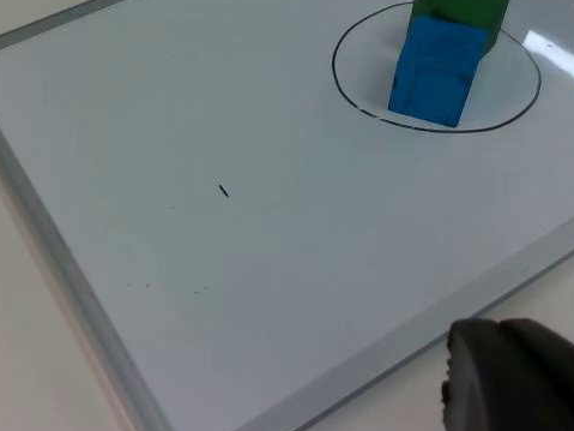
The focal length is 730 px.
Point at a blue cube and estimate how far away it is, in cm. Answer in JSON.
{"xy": [441, 54], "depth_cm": 48.3}
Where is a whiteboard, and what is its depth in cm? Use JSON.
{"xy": [260, 244], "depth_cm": 45.6}
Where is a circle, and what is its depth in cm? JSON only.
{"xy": [506, 88], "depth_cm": 53.4}
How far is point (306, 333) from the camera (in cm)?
41.6
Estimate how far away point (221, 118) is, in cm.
52.9
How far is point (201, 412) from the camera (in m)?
0.390
